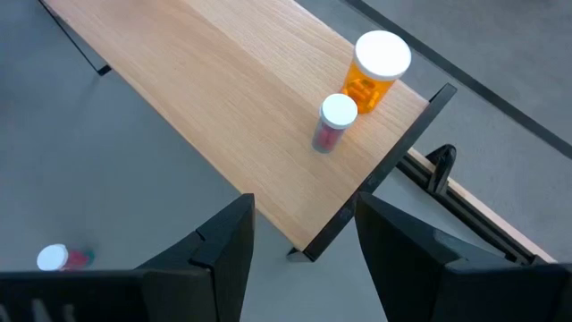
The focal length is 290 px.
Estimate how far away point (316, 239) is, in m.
0.223
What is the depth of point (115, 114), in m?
0.428
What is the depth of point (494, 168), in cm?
135.0
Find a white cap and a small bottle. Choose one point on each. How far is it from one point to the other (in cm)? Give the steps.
White cap: at (382, 53), depth ≈ 22.6 cm
Small bottle: at (338, 108), depth ≈ 21.3 cm
Offset across the image ≈ 5.9 cm
Depth offset = 22.6 − 21.3 = 1.3 cm
Distance = √(offset across the image² + depth offset²) = √(5.9² + 1.3²) = 6.0 cm
